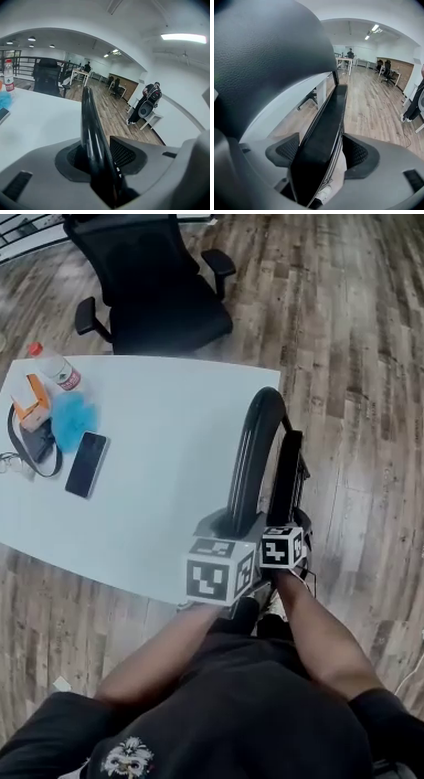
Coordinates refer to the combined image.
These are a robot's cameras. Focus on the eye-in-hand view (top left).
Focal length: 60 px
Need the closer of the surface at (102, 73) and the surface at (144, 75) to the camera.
In the comparison between the surface at (102, 73) and the surface at (144, 75), the closer to the camera is the surface at (144, 75).
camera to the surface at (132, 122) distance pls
Measured from the camera, the surface at (132, 122) is 2.05 m away.
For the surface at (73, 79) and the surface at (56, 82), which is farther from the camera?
Between the surface at (56, 82) and the surface at (73, 79), the one that lies farther from the camera is the surface at (73, 79).
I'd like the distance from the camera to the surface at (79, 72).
Measured from the camera, the surface at (79, 72) is 2.56 m away.
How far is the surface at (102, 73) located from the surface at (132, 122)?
The surface at (102, 73) and the surface at (132, 122) are 5.59 m apart.
